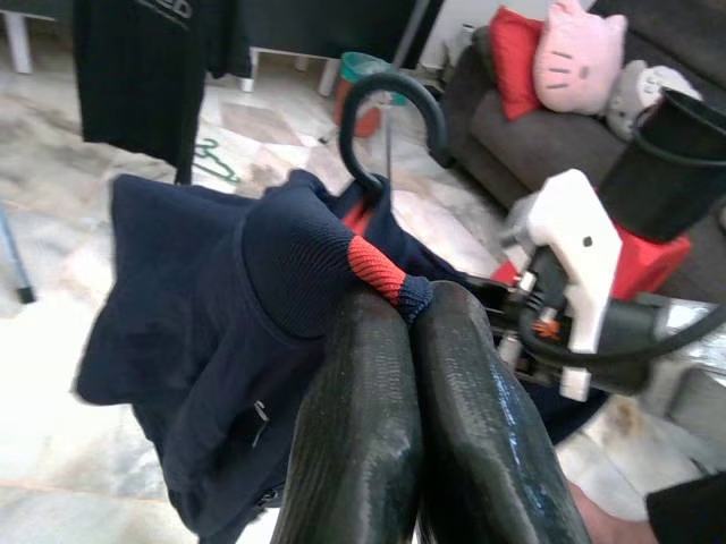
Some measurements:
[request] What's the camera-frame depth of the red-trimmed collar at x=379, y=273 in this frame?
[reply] It's roughly 8.2 centimeters from the lens.
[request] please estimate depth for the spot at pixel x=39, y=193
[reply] It's roughly 101.3 centimeters from the lens.
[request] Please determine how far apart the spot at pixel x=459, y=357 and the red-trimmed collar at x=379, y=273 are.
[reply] I get 2.3 centimeters.
